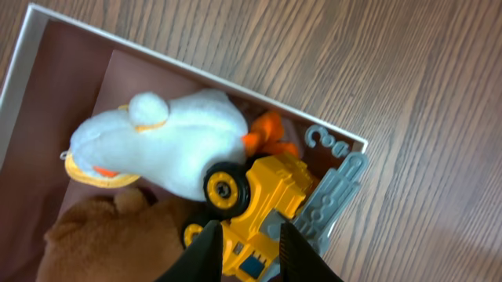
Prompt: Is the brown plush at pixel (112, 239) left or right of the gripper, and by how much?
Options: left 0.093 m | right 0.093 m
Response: left 0.093 m

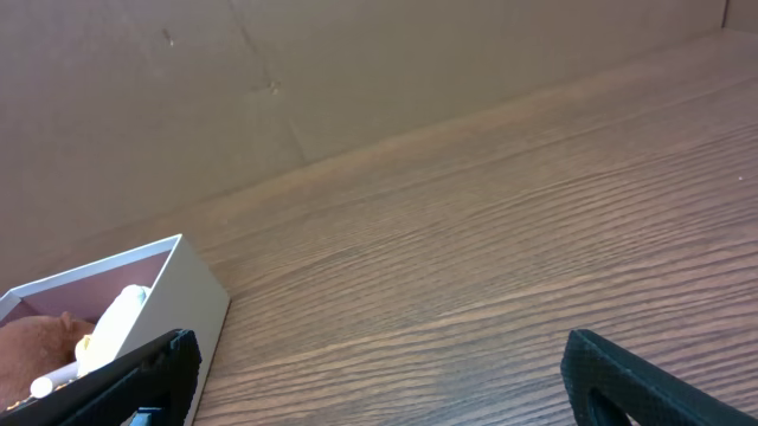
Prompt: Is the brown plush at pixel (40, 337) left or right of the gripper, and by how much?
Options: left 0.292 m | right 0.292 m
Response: left 0.292 m

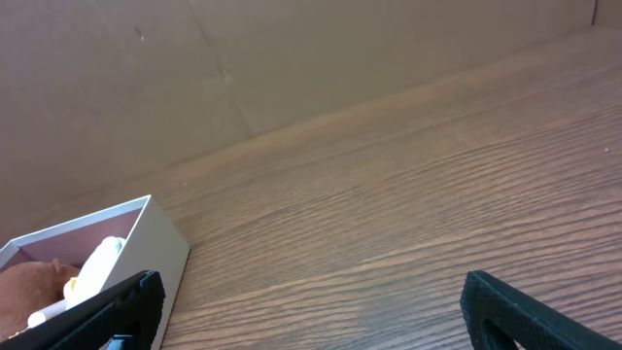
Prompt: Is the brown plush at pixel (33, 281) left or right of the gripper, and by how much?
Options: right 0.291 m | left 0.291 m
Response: left 0.291 m

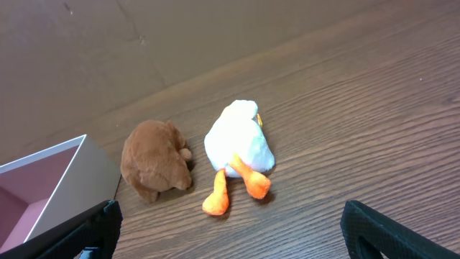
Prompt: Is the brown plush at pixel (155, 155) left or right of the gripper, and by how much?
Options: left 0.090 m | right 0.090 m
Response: left 0.090 m

